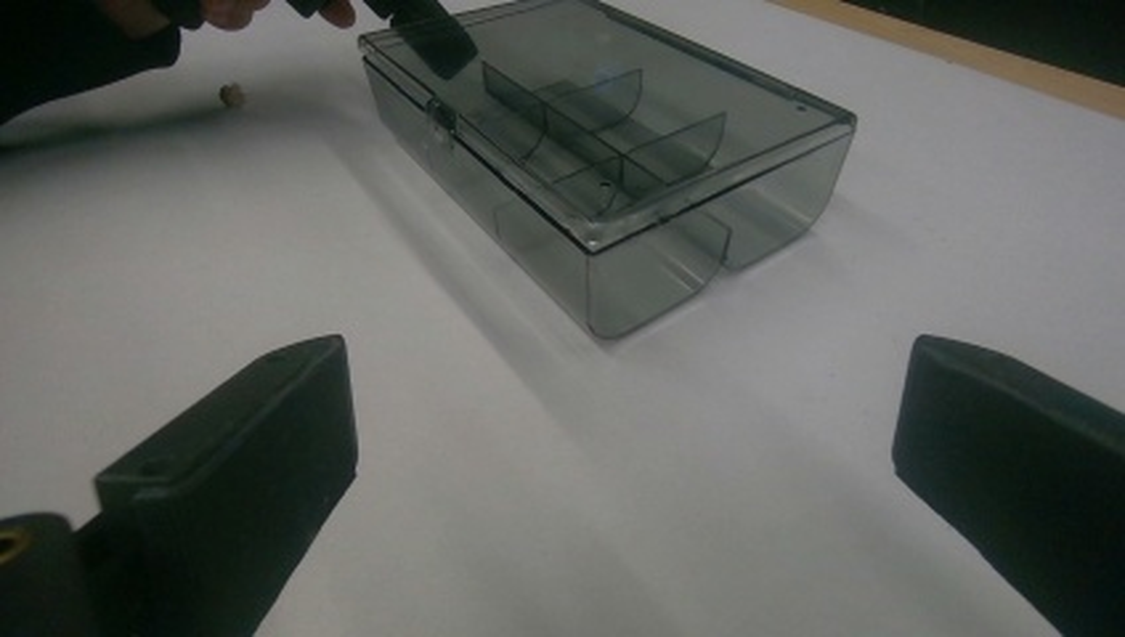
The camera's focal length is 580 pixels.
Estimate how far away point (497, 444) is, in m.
0.17
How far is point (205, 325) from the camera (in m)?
0.21
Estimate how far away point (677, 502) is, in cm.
15.9
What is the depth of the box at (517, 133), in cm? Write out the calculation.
Physical span ≈ 20.4 cm
Opposite edges: (366, 67), (779, 248)
Span in the image = sqrt((779 - 366)^2 + (248 - 67)^2) = 451 px
Distance from the camera = focal length * physical span / span in the image = 580 * 20.4 / 451 = 26.2 cm
